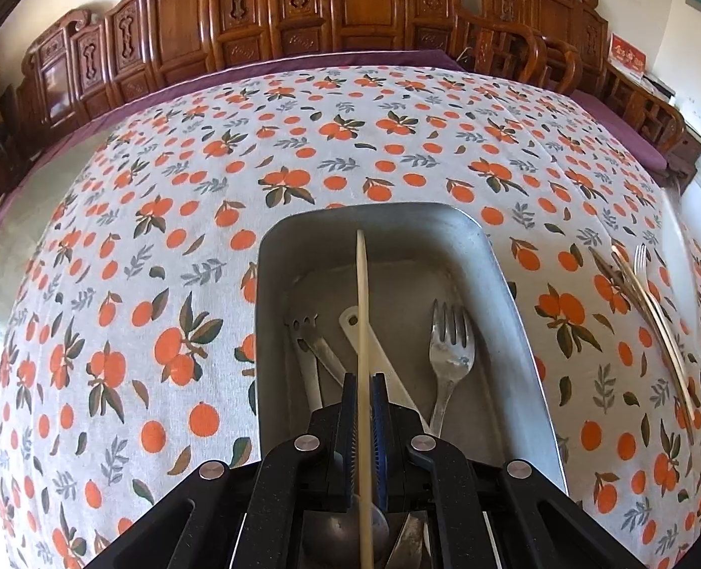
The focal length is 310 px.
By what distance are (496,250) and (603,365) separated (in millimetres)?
124

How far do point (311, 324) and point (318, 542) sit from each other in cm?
12.6

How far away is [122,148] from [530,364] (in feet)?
1.856

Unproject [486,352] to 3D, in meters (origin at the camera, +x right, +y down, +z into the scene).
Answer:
(0.079, 0.039, 0.163)

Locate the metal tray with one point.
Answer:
(526, 337)

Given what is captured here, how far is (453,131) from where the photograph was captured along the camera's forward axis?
323 mm

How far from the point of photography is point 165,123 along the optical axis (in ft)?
1.247

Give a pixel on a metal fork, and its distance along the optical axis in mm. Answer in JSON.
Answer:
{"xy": [448, 357], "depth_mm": 155}

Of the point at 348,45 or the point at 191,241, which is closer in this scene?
the point at 191,241

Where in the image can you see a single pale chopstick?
[362, 317]

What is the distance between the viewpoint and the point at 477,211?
24.3 cm

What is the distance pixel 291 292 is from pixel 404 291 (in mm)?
73

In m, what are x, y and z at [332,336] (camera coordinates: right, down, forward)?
(-0.011, 0.031, 0.182)

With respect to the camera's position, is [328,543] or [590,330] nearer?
[328,543]

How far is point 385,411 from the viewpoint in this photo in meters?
0.093

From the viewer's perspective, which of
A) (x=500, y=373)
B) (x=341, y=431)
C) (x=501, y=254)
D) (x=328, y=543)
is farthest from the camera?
(x=501, y=254)

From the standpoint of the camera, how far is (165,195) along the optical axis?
0.269 m

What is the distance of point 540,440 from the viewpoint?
0.348 feet

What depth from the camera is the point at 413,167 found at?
27.5 cm

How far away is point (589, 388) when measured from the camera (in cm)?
15.6
